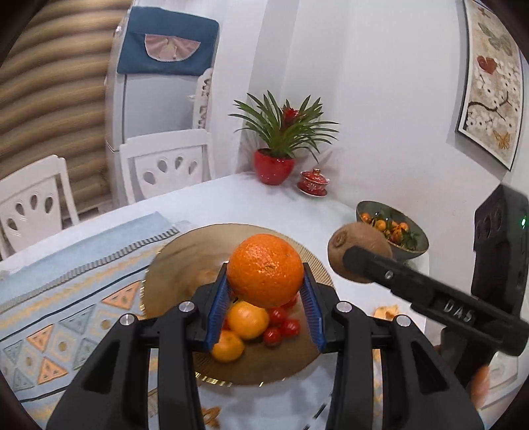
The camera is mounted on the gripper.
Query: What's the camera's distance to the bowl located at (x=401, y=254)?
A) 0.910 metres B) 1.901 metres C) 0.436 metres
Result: C) 0.436 metres
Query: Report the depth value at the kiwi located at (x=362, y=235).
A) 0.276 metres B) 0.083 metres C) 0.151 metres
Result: C) 0.151 metres
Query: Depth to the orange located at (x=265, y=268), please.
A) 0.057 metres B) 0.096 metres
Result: B) 0.096 metres
